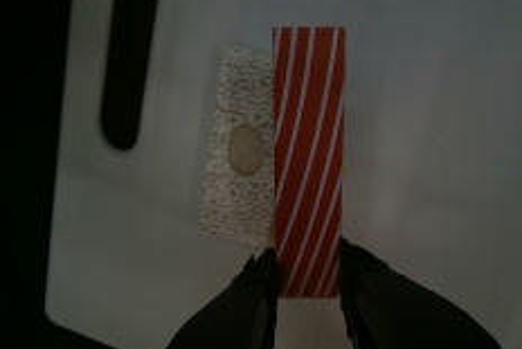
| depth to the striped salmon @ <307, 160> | 0.130 metres. |
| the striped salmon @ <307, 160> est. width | 0.024 metres. |
